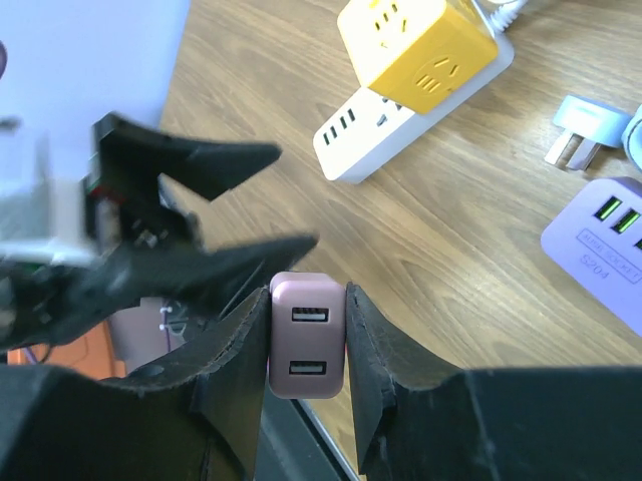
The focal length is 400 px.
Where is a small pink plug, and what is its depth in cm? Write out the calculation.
Position in the image: (308, 301)
Endpoints: (306, 398), (308, 273)
Size in pixels = √((308 − 306)² + (398 − 273)²) = 125 px
True size ≈ 4.2 cm
Depth = focal length × true size ÷ size in pixels = 400 × 4.2 ÷ 125 = 13.4 cm
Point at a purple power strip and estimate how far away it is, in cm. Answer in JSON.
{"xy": [594, 237], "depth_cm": 19.3}
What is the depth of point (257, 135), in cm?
45.7
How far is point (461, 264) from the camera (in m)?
0.278
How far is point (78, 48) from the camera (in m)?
0.592
